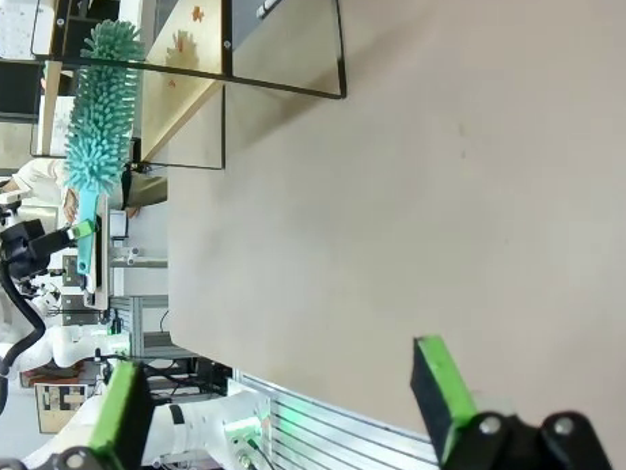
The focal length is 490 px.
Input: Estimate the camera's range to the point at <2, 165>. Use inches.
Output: 199.4 in
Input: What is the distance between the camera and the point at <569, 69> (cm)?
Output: 32.3 cm
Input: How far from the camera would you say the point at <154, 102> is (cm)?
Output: 76.0 cm
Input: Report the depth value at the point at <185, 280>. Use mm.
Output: 1115 mm
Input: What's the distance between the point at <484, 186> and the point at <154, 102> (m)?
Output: 0.574 m
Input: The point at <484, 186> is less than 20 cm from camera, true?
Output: nope
